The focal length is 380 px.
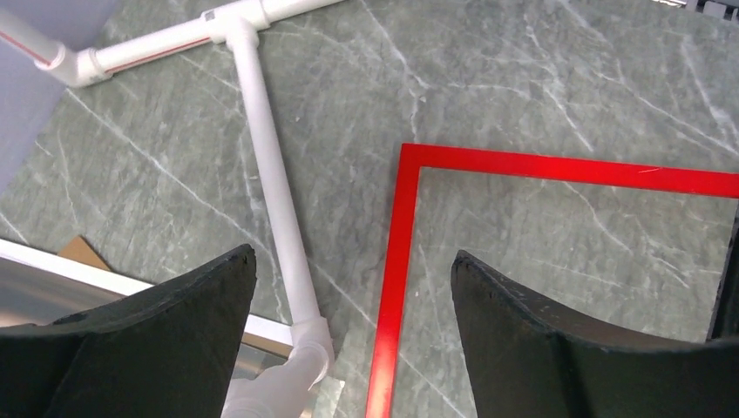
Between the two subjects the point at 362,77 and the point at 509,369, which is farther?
the point at 362,77

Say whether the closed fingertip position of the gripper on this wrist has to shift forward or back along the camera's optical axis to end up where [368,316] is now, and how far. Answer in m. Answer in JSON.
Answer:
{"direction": "forward", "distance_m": 0.205}

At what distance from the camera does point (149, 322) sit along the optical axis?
0.077m

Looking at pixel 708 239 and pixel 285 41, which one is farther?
pixel 285 41

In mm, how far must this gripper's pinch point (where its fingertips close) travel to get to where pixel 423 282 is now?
222

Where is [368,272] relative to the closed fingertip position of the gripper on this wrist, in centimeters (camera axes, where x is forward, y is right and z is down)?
(21.4, 0.6, 4.1)

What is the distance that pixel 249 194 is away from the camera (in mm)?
387

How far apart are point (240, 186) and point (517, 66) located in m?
0.317

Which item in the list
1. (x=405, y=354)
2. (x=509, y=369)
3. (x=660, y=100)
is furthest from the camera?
(x=660, y=100)

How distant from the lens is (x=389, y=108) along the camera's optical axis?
396mm

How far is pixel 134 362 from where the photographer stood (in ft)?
0.238

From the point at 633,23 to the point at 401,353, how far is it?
16.59 inches

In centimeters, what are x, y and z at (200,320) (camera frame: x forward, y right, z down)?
(10.0, -4.5, 2.9)

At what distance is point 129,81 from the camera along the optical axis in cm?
42.4

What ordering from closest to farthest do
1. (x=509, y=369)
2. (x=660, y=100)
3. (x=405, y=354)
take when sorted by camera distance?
1. (x=509, y=369)
2. (x=405, y=354)
3. (x=660, y=100)

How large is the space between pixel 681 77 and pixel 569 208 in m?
0.186

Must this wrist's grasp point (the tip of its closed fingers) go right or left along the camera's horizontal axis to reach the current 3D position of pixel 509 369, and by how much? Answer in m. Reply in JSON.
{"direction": "right", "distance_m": 0.039}

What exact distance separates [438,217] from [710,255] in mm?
252

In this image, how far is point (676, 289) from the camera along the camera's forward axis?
1.118 feet

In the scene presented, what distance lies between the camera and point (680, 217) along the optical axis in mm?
354

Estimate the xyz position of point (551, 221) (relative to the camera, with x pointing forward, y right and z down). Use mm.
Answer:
(361, 176, 10)

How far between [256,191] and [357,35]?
0.674 ft

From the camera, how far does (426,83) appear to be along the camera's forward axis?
15.73 inches

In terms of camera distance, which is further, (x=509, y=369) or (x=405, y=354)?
(x=405, y=354)

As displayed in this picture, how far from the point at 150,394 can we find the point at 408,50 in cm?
40.4

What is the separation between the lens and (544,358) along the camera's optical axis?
71 millimetres

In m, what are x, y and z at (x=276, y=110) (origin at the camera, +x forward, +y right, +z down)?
(0.404, -0.099, -0.109)
